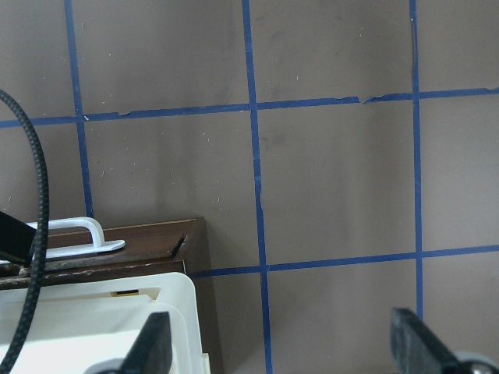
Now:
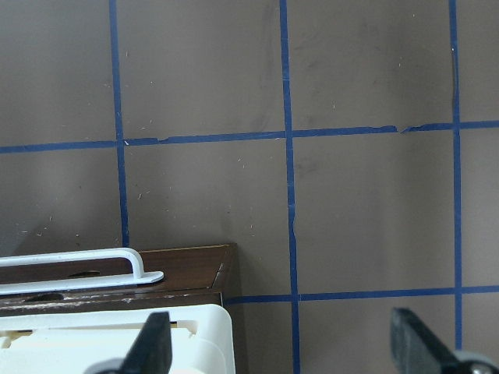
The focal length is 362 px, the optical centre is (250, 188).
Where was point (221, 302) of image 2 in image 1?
[184, 270]
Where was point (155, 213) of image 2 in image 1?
[120, 189]
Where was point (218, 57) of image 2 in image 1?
[179, 27]
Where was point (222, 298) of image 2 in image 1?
[185, 266]
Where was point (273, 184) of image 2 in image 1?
[238, 157]
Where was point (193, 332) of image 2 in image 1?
[154, 297]
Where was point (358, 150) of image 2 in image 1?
[321, 122]
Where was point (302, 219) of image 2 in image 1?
[269, 191]
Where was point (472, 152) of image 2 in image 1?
[430, 121]
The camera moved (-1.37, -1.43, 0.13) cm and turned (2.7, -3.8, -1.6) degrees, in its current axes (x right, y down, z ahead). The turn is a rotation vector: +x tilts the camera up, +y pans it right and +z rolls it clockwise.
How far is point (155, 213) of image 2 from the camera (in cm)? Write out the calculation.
In image 1: (120, 189)
Lens distortion: small
Corrected for the turn = (120, 189) rotated by (-2.7, 3.8, 1.6) degrees = (146, 203)
Parallax in y = 203 − 213 = -10 px
Pixels from centre = 203 − 188 = 15 px
Depth = (focal length × move down − pixels from centre × move ahead) ÷ parallax = (362 × (-1.43) − 15 × 0.13) ÷ (-10) = (-517.66 − 1.95) ÷ (-10) = -519.61 ÷ (-10) = 52.0 cm
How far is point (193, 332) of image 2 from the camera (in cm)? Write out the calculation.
In image 1: (154, 297)
Lens distortion: small
Corrected for the turn = (154, 297) rotated by (-2.7, 3.8, 1.6) degrees = (175, 312)
Parallax in y = 312 − 332 = -20 px
Pixels from centre = 312 − 188 = 124 px
Depth = (focal length × move down − pixels from centre × move ahead) ÷ parallax = (362 × (-1.43) − 124 × 0.13) ÷ (-20) = (-517.66 − 16.12) ÷ (-20) = -533.78 ÷ (-20) = 26.7 cm
